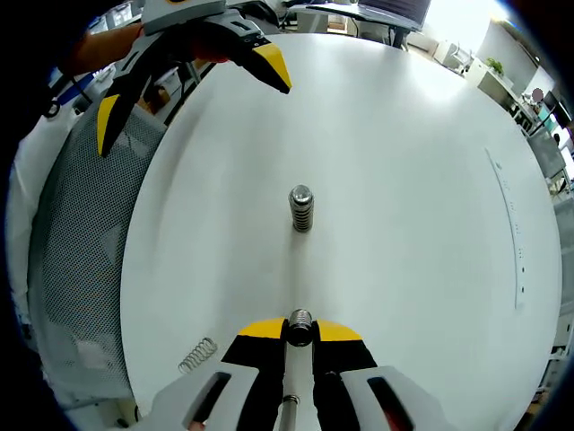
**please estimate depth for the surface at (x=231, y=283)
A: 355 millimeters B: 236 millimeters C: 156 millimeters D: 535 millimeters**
C

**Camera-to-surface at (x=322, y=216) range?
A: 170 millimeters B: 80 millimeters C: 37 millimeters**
A

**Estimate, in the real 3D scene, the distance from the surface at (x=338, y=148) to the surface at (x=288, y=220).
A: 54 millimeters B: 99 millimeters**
B

